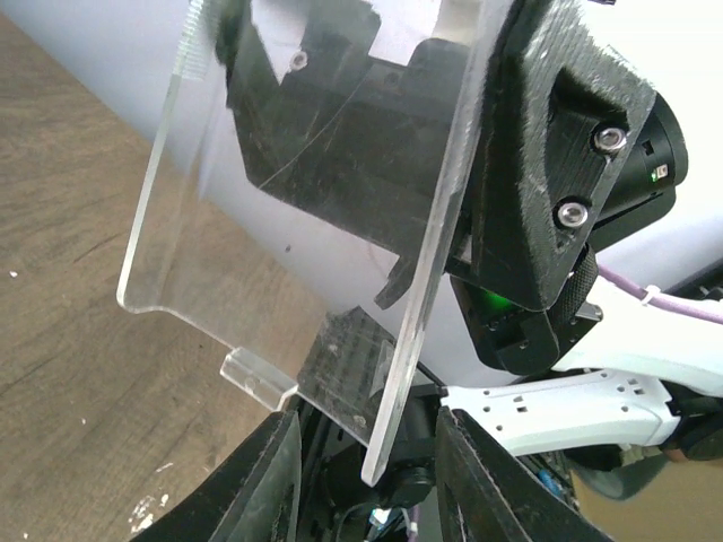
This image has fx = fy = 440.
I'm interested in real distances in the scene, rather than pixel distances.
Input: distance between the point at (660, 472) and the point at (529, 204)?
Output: Just about 185.9cm.
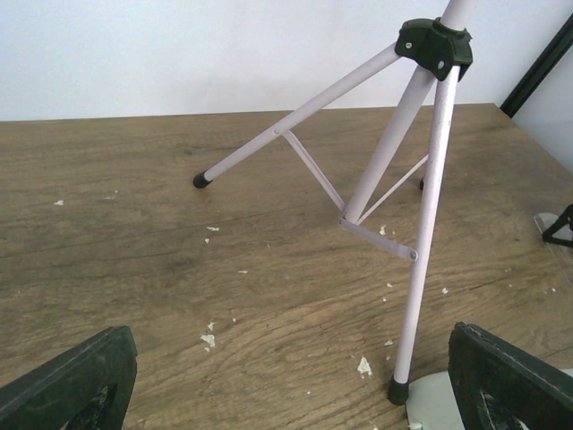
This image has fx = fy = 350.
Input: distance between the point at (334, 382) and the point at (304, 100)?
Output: Just about 47.6cm.
